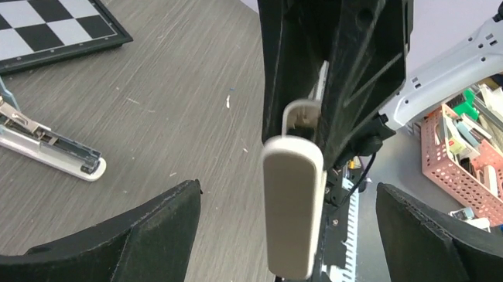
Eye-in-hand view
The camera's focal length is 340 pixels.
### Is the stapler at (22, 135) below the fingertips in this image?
no

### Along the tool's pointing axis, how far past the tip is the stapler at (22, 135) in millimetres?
131 mm

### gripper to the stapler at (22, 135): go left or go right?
left

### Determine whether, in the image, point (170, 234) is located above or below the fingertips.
below

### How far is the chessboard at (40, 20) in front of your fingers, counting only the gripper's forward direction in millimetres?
287 mm

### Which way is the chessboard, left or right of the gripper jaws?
left

